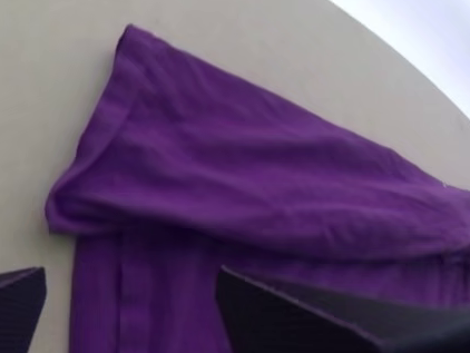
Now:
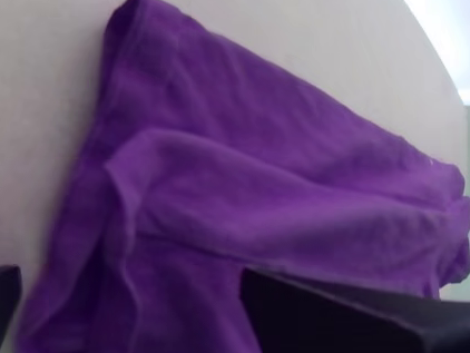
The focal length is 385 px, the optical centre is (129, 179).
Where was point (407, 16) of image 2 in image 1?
[399, 63]
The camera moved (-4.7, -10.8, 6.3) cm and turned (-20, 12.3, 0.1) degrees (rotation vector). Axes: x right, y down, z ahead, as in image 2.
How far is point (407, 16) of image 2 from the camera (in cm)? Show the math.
In image 1: (399, 63)
Lens distortion: too large to triangulate
Depth by eye ≈ 32.9 cm
